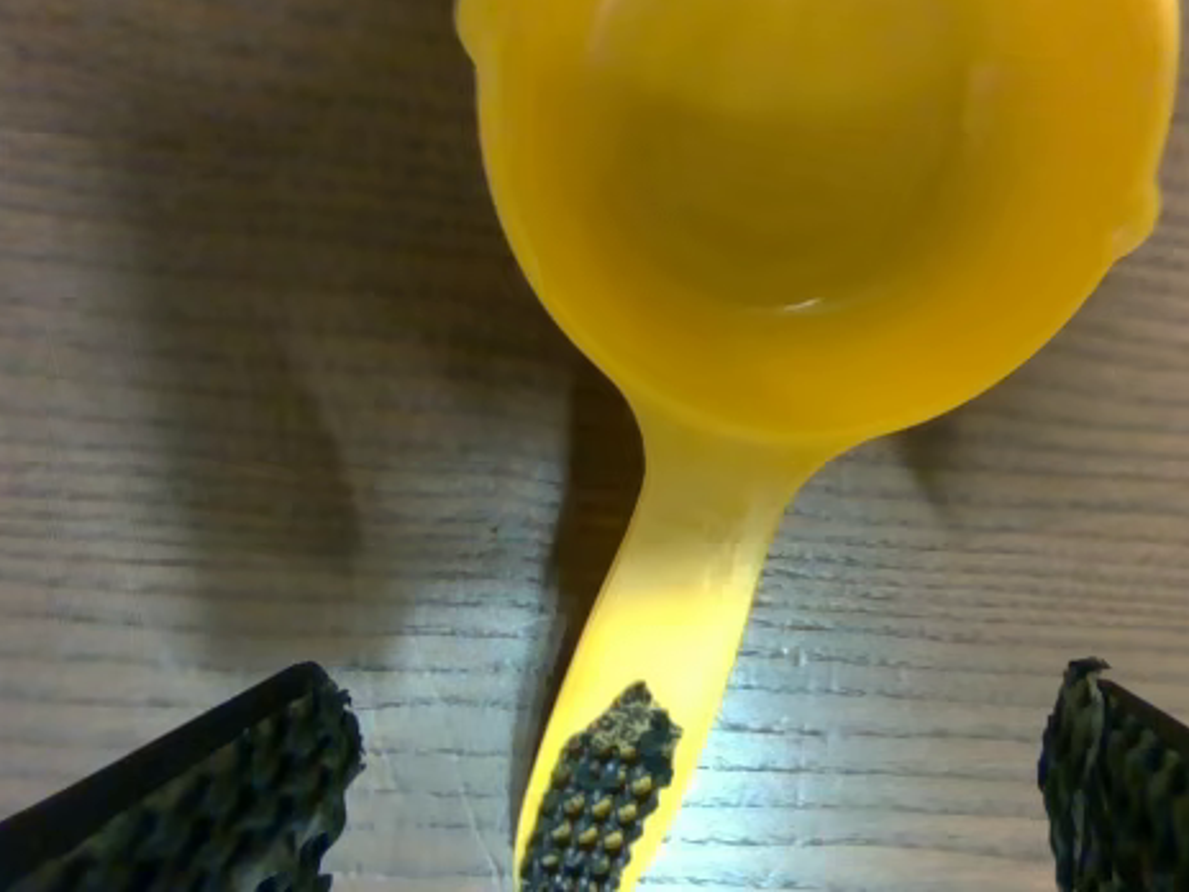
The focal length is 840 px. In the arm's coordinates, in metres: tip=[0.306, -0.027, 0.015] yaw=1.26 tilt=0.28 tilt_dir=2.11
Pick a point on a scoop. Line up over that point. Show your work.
Scoop: at (823, 157)
Going straight down, the gripper lands at: (685, 676)
Error right in the image ≈ 0.018 m
Error up in the image ≈ 0.064 m
Image right, in the arm's axes = (cos(yaw), sin(yaw)) = (cos(1.26), sin(1.26)) = (0.306, 0.952)
Image up, in the arm's axes = (-sin(yaw), cos(yaw)) = (-0.952, 0.306)
Move = error right × image right + error up × image up = 0.018 × (0.306, 0.952) + 0.064 × (-0.952, 0.306) = (-0.055, 0.037) m
Goal = tip + move = (0.306, -0.027) + (-0.055, 0.037) = (0.251, 0.010) m
Length of the move = √((-0.055)² + 0.037²) = 0.066 m
Already lined up (within 0.02 m)? 0.066 ≥ 0.02, so no
